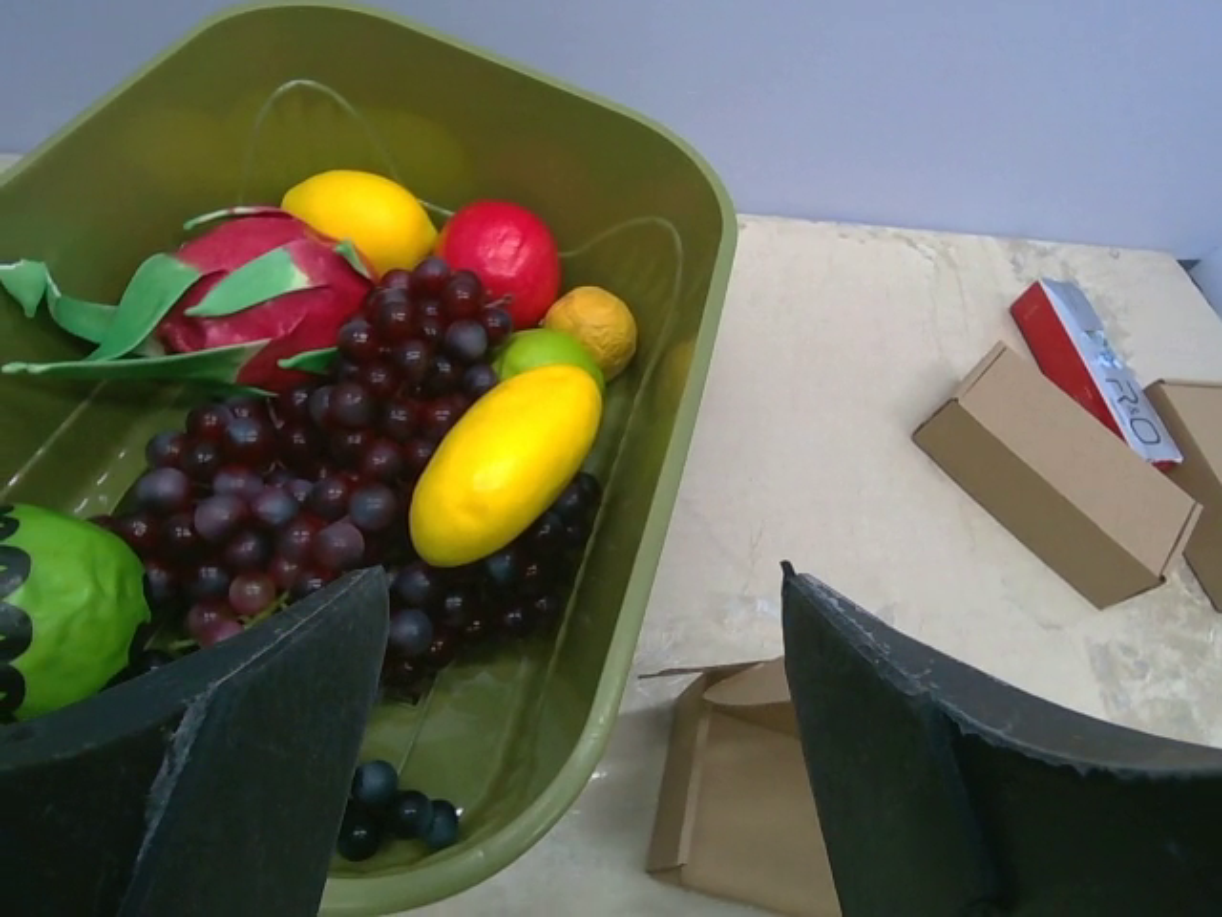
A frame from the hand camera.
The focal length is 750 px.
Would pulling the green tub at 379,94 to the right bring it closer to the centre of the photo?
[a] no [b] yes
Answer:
[b]
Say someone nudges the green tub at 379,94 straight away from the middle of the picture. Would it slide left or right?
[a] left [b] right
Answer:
[a]
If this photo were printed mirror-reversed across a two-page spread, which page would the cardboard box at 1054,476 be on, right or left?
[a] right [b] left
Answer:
[b]
